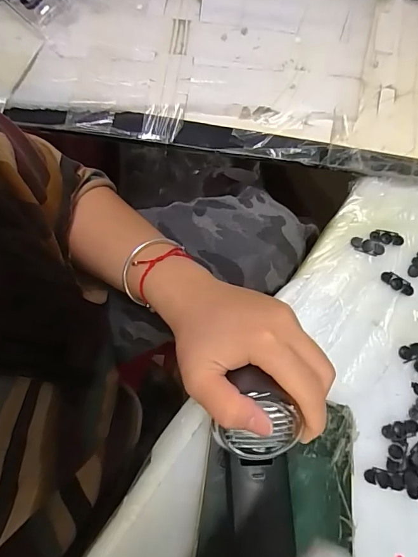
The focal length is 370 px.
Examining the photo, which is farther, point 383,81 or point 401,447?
point 383,81

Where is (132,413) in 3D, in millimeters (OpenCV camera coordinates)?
(-103, 179, 494)

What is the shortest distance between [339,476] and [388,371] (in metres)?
0.09

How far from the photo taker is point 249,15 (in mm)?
368

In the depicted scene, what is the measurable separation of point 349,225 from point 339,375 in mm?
136

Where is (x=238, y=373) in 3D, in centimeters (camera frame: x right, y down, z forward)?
(1.7, 5.7, 22.3)

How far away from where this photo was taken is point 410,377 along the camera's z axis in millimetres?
313

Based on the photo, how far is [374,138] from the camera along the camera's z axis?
353 mm

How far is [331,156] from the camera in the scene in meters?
0.35

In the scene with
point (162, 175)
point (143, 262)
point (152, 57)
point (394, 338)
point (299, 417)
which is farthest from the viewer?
point (162, 175)

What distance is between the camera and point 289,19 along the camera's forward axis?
0.38m

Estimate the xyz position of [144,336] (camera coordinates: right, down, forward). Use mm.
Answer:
(-74, 65, 414)

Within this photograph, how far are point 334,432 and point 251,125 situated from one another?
279 mm

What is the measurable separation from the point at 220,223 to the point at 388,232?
0.15 meters

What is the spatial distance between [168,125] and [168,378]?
600mm

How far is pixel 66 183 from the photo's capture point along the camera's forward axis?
320 millimetres

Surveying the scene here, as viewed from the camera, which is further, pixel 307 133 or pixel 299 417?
pixel 307 133

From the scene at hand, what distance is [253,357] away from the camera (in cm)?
21.3

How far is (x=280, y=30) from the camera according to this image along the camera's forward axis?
1.213 ft

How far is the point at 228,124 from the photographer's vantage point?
35.4 centimetres

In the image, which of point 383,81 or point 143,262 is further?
point 383,81

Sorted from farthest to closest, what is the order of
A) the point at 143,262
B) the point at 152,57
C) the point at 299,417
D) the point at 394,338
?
the point at 152,57 > the point at 394,338 > the point at 143,262 > the point at 299,417

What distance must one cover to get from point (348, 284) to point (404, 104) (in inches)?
7.83
